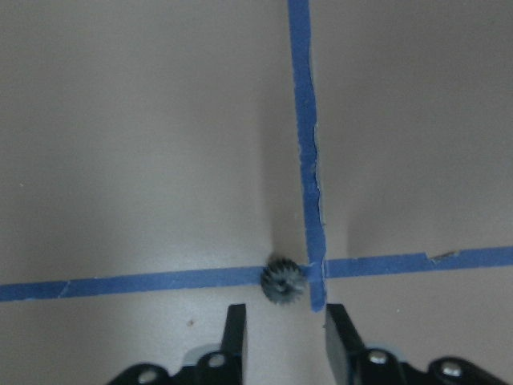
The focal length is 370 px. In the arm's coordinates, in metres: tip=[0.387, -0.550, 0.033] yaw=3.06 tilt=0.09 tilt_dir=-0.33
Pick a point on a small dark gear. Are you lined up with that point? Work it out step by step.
Small dark gear: at (282, 278)
Going straight down, the gripper lands at: (287, 300)
Offset right in the image: about -0.003 m
Offset up in the image: about 0.012 m
Image right, in the arm's axes = (cos(yaw), sin(yaw)) = (cos(3.06), sin(3.06)) = (-0.997, 0.082)
Image up, in the arm's axes = (-sin(yaw), cos(yaw)) = (-0.082, -0.997)
Move = offset right * image right + offset up * image up = -0.003 * (-0.997, 0.082) + 0.012 * (-0.082, -0.997) = (0.002, -0.012) m
Target = tip + move = (0.387, -0.550) + (0.002, -0.012) = (0.389, -0.562) m
Distance to move = sqrt(0.002^2 + (-0.012)^2) = 0.012 m
Lined up (within 0.02 m)? 0.012 < 0.02, so yes
